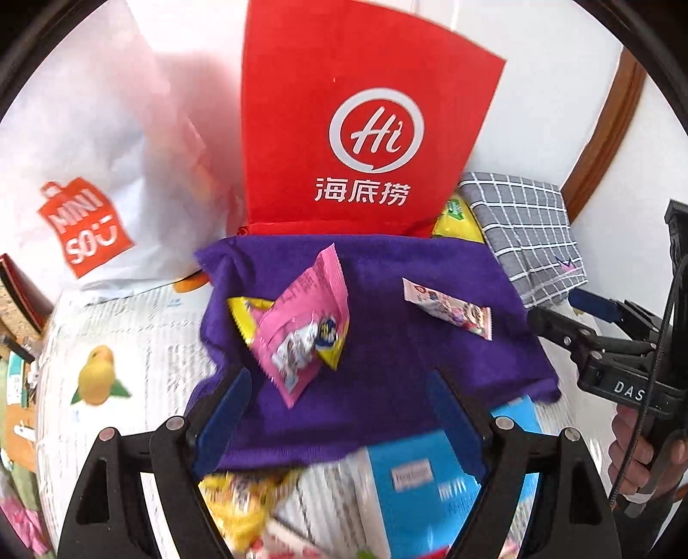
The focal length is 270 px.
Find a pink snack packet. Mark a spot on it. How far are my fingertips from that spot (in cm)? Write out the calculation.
Where the fingertips would meet: pixel (337, 367), depth: about 13.1 cm
Pink snack packet: pixel (304, 327), depth: about 18.3 cm
Forward = object depth - fingertip depth = 18.3 - 13.1 = 5.2 cm
Right of the fingertips: about -2.3 cm
Down from the fingertips: about -1.5 cm
Straight-line distance = sqrt(forward^2 + right^2 + down^2) = sqrt(5.2^2 + (-2.3)^2 + (-1.5)^2) = 5.9 cm
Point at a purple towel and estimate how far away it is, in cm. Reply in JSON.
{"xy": [373, 400], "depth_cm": 21.1}
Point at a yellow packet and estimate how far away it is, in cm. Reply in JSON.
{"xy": [457, 222], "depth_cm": 32.8}
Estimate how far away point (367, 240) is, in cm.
28.5
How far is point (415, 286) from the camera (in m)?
0.265
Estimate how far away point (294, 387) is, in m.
0.188
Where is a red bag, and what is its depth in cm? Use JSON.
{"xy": [364, 103], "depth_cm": 16.7}
